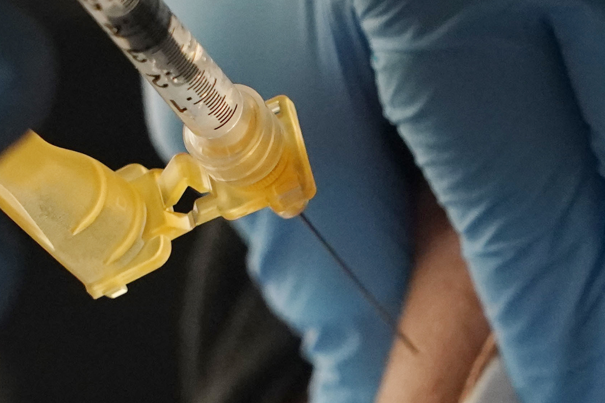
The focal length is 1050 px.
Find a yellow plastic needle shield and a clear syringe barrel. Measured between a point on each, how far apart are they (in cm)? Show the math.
Yellow plastic needle shield: pixel (133, 202), depth ≈ 13.9 cm
Clear syringe barrel: pixel (131, 9), depth ≈ 13.6 cm
Difference across the image ≈ 2.5 cm
Depth difference = 13.9 - 13.6 = 0.3 cm
Total distance = sqrt(difference across the image^2 + depth difference^2) = sqrt(2.5^2 + 0.3^2) = 2.5 cm
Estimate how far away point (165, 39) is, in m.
0.141
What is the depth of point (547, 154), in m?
0.189
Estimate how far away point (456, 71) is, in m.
0.184
